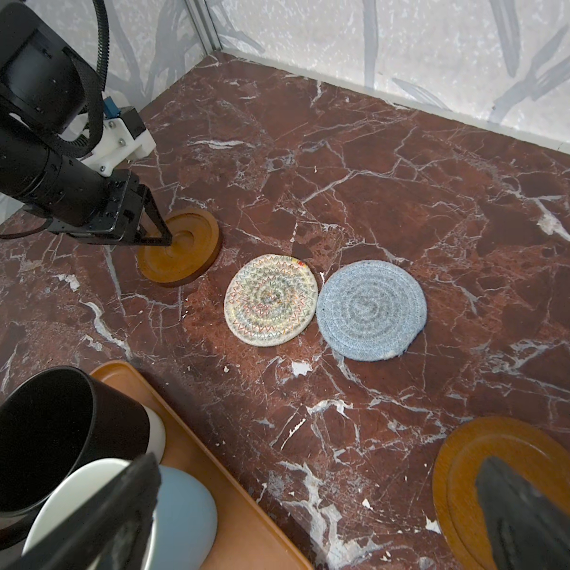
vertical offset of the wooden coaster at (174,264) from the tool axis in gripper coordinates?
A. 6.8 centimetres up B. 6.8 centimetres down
B. 6.8 centimetres down
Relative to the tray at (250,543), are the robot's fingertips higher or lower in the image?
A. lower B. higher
B. higher
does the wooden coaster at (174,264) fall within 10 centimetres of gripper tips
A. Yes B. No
B. No
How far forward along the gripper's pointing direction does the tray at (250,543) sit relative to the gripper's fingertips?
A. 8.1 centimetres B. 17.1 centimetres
A. 8.1 centimetres
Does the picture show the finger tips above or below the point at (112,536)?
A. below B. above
B. above
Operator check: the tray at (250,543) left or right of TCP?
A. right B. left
B. left
